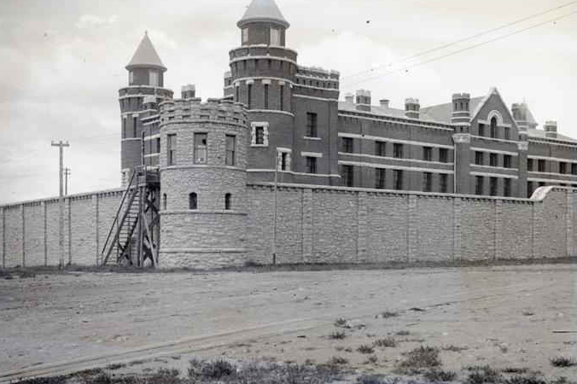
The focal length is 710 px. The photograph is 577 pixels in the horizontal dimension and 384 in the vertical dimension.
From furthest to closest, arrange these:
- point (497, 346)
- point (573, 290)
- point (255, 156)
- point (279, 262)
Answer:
point (255, 156) → point (279, 262) → point (573, 290) → point (497, 346)

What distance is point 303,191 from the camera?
1499 inches

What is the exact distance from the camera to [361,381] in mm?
11034

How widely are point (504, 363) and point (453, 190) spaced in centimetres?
4563

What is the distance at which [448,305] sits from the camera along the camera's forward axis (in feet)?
60.3

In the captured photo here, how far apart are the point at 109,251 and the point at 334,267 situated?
1261cm

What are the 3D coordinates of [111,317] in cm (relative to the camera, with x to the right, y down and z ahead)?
(-440, 311, 1766)

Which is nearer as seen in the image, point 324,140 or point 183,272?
point 183,272

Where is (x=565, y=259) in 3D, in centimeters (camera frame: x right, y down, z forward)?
(1753, 429, 4508)

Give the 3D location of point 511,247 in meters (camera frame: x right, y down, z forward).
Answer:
(15.01, 3.76, 47.88)

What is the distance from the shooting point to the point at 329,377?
11.4 m

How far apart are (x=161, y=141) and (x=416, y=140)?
25304mm

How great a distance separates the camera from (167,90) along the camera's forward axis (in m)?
53.8

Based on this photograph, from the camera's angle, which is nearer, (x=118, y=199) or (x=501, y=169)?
(x=118, y=199)

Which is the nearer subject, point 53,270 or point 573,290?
point 573,290

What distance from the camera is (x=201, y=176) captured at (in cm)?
3375

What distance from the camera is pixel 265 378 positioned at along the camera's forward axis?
452 inches

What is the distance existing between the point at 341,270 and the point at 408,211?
1176 cm

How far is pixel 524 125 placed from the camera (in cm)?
6317

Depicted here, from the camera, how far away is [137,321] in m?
17.0

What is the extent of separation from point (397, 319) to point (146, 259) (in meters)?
25.5

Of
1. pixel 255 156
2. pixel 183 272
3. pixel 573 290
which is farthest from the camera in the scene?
pixel 255 156

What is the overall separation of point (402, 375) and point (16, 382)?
6.24m
